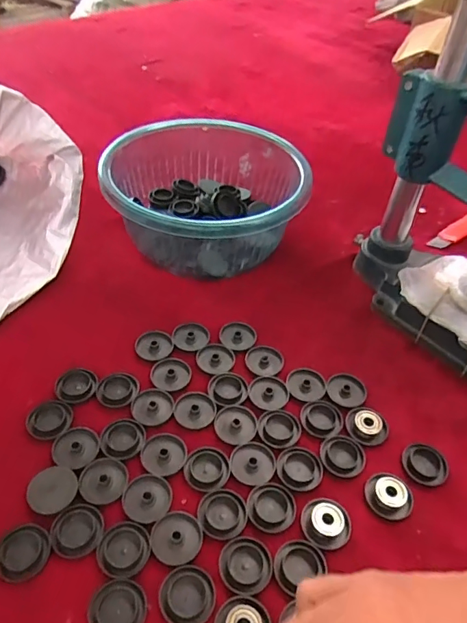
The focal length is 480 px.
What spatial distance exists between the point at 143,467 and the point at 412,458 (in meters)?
0.205

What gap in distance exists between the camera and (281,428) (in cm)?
37.6

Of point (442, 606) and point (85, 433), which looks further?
point (85, 433)

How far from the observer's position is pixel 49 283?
1.544 ft

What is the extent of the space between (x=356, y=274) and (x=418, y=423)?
0.599 ft

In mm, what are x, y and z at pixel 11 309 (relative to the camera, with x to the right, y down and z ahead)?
(-205, -2, 442)

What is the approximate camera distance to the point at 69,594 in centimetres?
28.9

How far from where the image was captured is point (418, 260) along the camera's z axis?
0.500 meters

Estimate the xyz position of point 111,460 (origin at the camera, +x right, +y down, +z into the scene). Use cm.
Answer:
(-8.9, 10.8, 34.6)

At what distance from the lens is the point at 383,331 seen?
46.2 cm

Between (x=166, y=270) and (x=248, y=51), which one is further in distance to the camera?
(x=248, y=51)

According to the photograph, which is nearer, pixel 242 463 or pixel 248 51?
pixel 242 463

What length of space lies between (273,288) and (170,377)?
0.487 feet

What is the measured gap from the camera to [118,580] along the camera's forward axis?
0.958 ft

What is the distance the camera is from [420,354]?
44.4cm

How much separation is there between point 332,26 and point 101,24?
552 mm

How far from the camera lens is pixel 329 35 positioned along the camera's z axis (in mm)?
1128

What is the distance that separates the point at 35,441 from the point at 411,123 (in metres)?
0.398

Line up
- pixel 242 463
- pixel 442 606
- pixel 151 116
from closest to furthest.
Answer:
1. pixel 442 606
2. pixel 242 463
3. pixel 151 116

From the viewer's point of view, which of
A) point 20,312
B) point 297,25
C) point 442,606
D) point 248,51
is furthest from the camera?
point 297,25

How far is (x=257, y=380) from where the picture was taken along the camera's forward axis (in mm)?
406

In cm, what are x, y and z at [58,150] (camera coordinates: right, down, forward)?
(-17.9, -16.4, 48.7)

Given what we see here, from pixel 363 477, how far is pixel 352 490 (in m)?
0.013
